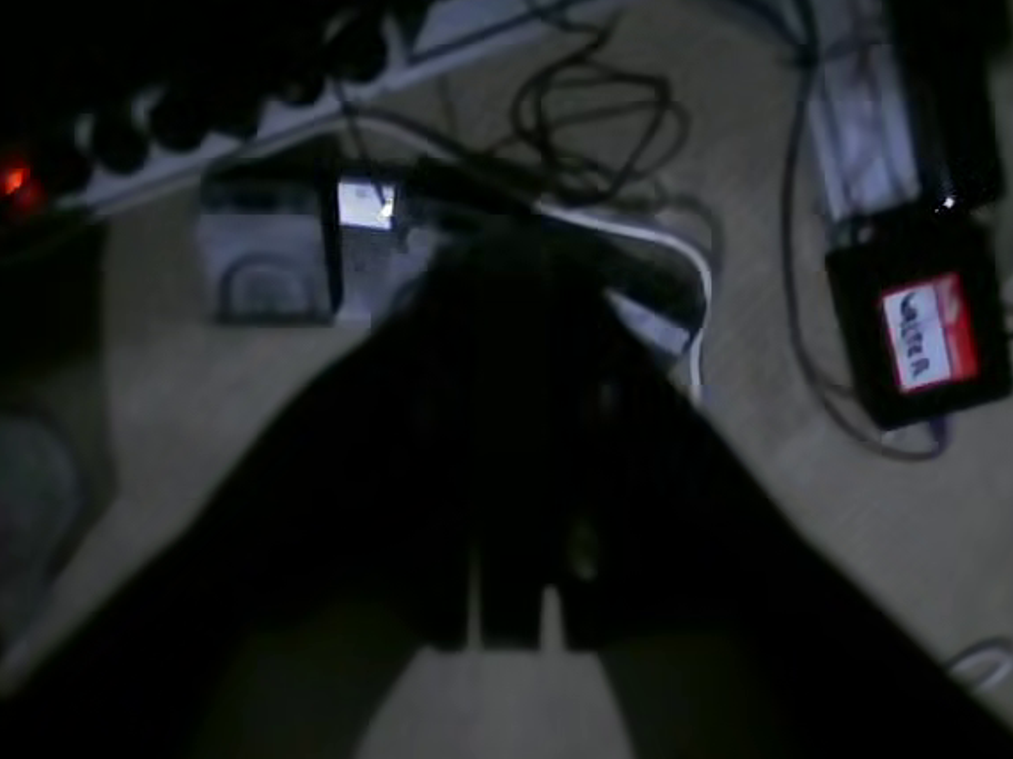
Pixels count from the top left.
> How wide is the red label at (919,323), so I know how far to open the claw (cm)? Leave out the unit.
5.4
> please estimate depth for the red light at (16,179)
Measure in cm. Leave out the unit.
61.0
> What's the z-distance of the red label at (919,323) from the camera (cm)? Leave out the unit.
63.0
